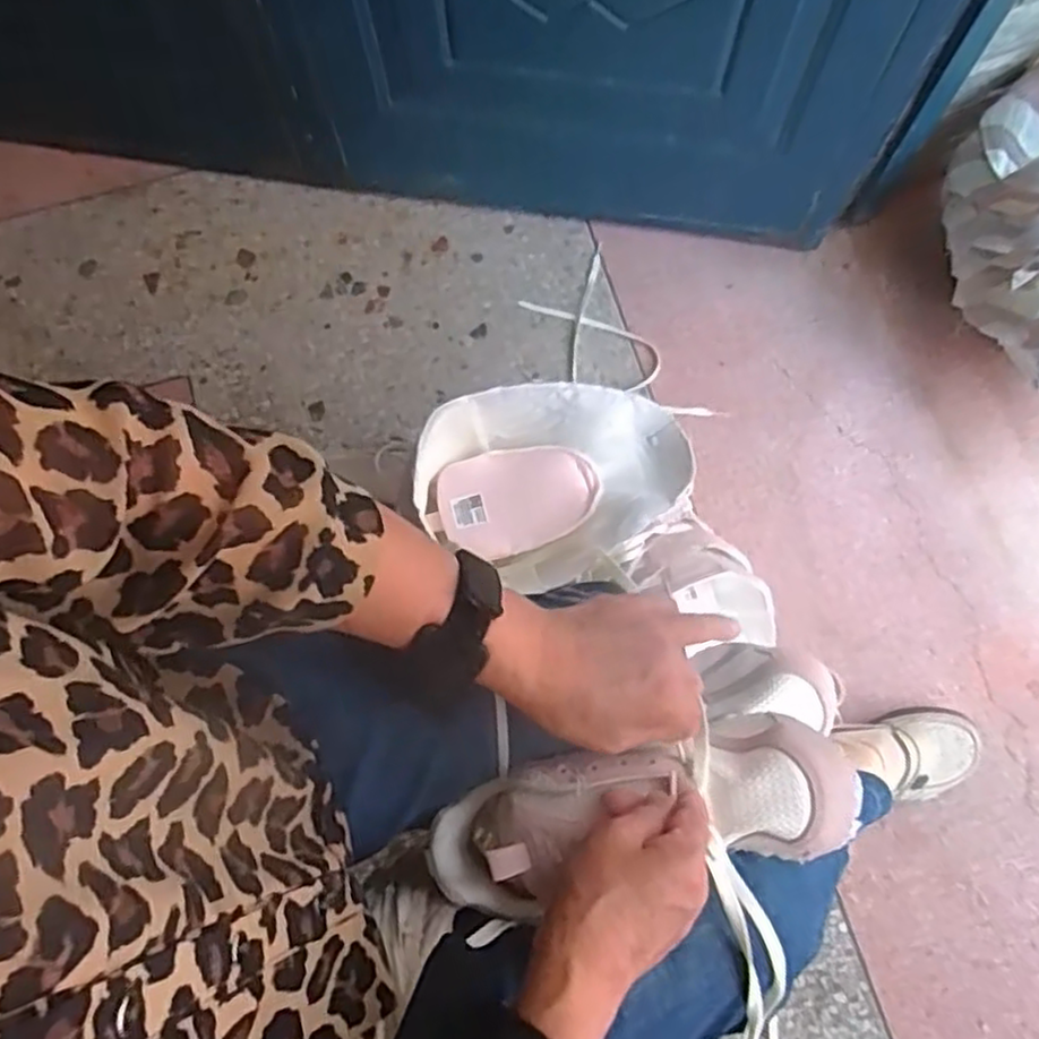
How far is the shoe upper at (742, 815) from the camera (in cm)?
46.9
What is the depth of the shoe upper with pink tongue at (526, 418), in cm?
60.7
